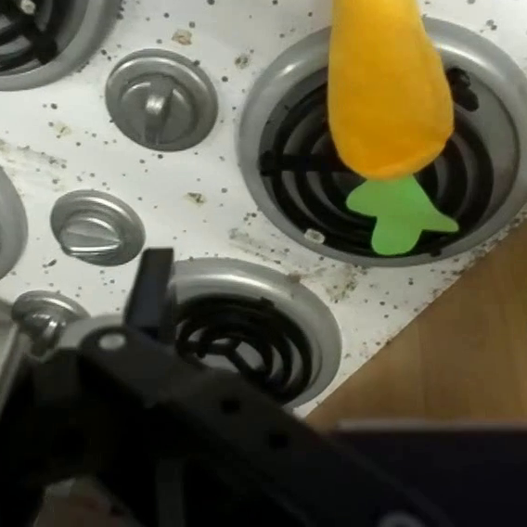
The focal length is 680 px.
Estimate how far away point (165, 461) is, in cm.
9.6
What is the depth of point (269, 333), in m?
0.382
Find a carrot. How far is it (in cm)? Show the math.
Position in the image: (386, 63)
Edges: (329, 60), (439, 53)
Span in the image = sqrt((439 - 329)^2 + (60 - 53)^2) = 110 px
Actual span: about 3.9 cm
Distance = focal length * actual span / span in the image = 680 * 3.9 / 110 = 24.1 cm
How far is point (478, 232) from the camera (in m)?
0.307
